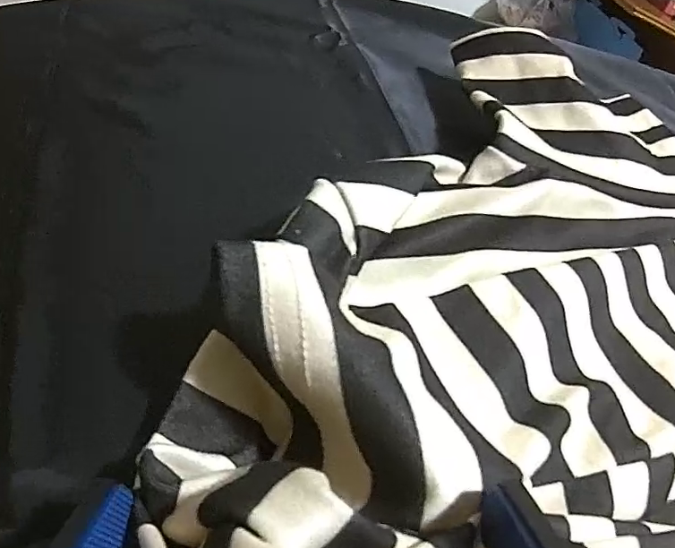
- What's the length of the vector from the surface at x=485, y=116 to the surface at x=317, y=225?
- 131 mm
- I want to know how far the surface at x=584, y=243 is from the camera.
- 204 mm
- What is the direct line distance between the surface at x=139, y=242 and the surface at x=193, y=189?
- 32 mm
- Give me the range from the camera to the surface at x=485, y=116.
- 241 mm
- What is the depth value of the surface at x=139, y=242?
- 174 mm
- How far back from the lens is the surface at x=317, y=225?
- 150 mm
- Depth-wise, the surface at x=193, y=189 or the surface at x=352, y=114: which comes first?
- The surface at x=193, y=189
